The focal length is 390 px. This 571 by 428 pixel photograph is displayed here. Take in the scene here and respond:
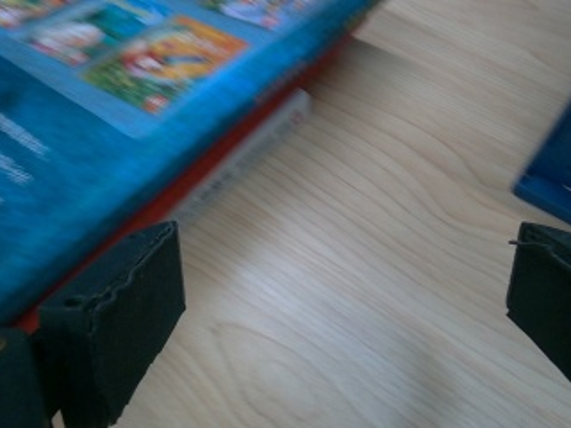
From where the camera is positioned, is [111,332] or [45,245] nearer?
[111,332]

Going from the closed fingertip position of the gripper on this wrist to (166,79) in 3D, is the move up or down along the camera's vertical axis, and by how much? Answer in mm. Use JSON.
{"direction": "up", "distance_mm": 56}

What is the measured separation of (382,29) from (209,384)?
219mm

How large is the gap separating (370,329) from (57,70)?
0.15 meters

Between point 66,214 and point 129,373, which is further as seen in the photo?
point 66,214

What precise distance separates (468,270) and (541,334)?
70mm

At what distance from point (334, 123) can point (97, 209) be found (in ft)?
0.39

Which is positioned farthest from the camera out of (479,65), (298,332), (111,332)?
(479,65)

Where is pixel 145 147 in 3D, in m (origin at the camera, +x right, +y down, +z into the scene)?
(-0.045, -0.021, 0.127)

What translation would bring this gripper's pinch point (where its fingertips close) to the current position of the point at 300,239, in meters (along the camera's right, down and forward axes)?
(-0.010, 0.004, 0.046)

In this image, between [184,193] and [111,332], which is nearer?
[111,332]

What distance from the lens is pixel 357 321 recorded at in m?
0.14

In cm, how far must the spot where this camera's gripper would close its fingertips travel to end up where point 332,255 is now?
4.3

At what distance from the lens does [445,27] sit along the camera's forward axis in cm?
23.5

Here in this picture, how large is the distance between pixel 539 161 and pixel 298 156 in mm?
104

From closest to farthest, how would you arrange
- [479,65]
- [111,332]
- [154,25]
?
[111,332] → [154,25] → [479,65]

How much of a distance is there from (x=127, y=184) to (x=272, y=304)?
64mm

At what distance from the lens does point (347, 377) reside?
12.8 cm

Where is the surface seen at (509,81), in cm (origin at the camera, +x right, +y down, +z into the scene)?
(12.4, -7.3, 20.4)

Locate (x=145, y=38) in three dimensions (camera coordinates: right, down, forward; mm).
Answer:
(-56, -71, 160)

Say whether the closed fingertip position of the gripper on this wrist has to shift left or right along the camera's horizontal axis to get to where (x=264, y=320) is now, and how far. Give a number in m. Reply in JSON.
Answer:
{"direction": "left", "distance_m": 0.023}

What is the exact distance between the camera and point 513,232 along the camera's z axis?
153 mm

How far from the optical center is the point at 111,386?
65 mm

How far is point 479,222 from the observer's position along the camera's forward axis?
157mm

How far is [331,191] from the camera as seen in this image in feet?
0.56

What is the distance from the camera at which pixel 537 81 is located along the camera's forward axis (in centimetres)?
20.3

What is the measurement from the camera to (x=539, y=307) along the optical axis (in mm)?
78
